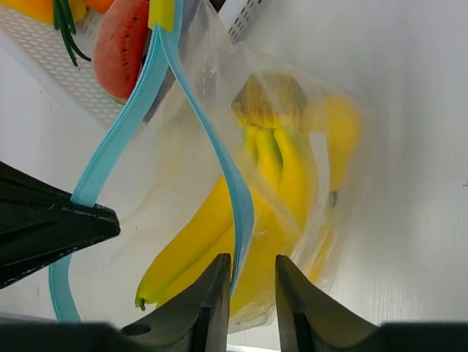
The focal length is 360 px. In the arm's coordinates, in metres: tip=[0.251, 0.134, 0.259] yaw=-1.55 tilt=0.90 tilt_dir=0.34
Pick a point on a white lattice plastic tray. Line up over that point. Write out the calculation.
White lattice plastic tray: pixel (30, 41)
Where the gripper would land: (340, 226)
Gap right in the picture ≈ -0.335 m
Gap up in the picture ≈ 0.213 m
Picture right, in the arm's axes = (cos(yaw), sin(yaw)) = (cos(-1.55), sin(-1.55)) = (0.021, -1.000)
Picture up, in the arm's axes = (-sin(yaw), cos(yaw)) = (1.000, 0.021)
Move = gap right × picture right + gap up × picture up = -0.335 × (0.021, -1.000) + 0.213 × (1.000, 0.021) = (0.206, 0.339) m
Target = tip + move = (0.251, 0.134) + (0.206, 0.339) = (0.457, 0.473) m
Length of the move = √(0.206² + 0.339²) = 0.397 m
Lined up before the move (within 0.02 m)? 0.397 ≥ 0.02, so no
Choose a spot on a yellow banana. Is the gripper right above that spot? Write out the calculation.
Yellow banana: pixel (210, 222)
Where the gripper would land: (340, 226)
Gap right in the picture ≈ -0.059 m
Gap up in the picture ≈ 0.012 m
Picture right, in the arm's axes = (cos(yaw), sin(yaw)) = (cos(-1.55), sin(-1.55)) = (0.021, -1.000)
Picture up, in the arm's axes = (-sin(yaw), cos(yaw)) = (1.000, 0.021)
Move = gap right × picture right + gap up × picture up = -0.059 × (0.021, -1.000) + 0.012 × (1.000, 0.021) = (0.011, 0.059) m
Target = tip + move = (0.251, 0.134) + (0.011, 0.059) = (0.262, 0.193) m
Length of the move = √(0.011² + 0.059²) = 0.060 m
Lined up (within 0.02 m)? 0.060 ≥ 0.02, so no
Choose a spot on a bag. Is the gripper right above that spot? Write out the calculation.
Bag: pixel (196, 194)
Where the gripper would land: (340, 226)
Gap right in the picture ≈ -0.170 m
Gap up in the picture ≈ 0.036 m
Picture right, in the arm's axes = (cos(yaw), sin(yaw)) = (cos(-1.55), sin(-1.55)) = (0.021, -1.000)
Picture up, in the arm's axes = (-sin(yaw), cos(yaw)) = (1.000, 0.021)
Move = gap right × picture right + gap up × picture up = -0.170 × (0.021, -1.000) + 0.036 × (1.000, 0.021) = (0.032, 0.171) m
Target = tip + move = (0.251, 0.134) + (0.032, 0.171) = (0.283, 0.305) m
Length of the move = √(0.032² + 0.171²) = 0.174 m
Lined up (within 0.02 m)? 0.174 ≥ 0.02, so no
